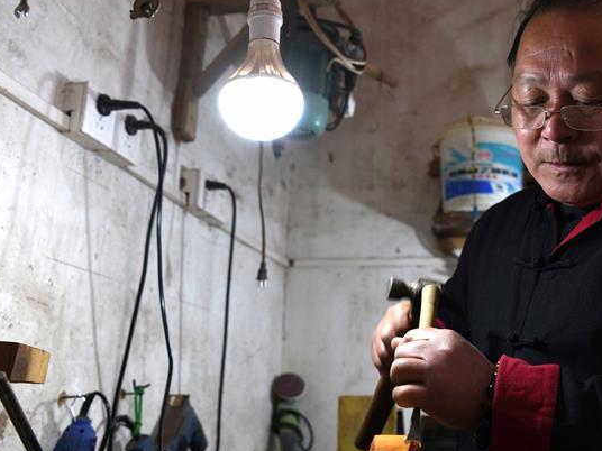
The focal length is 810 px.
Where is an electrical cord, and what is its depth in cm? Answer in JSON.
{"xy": [152, 219], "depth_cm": 151.1}
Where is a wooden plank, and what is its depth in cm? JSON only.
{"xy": [189, 74], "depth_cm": 170.9}
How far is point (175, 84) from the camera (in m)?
1.703
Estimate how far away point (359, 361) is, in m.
2.352
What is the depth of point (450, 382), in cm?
75.5
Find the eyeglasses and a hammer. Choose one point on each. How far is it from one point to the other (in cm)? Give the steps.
Eyeglasses: pixel (567, 113), depth ≈ 92.9 cm
Hammer: pixel (384, 382), depth ≈ 85.8 cm
Gap across the image ≈ 36.2 cm
Depth gap = 92.9 - 85.8 = 7.1 cm
Straight-line distance = √(gap across the image² + depth gap²) = √(36.2² + 7.1²) = 36.9 cm
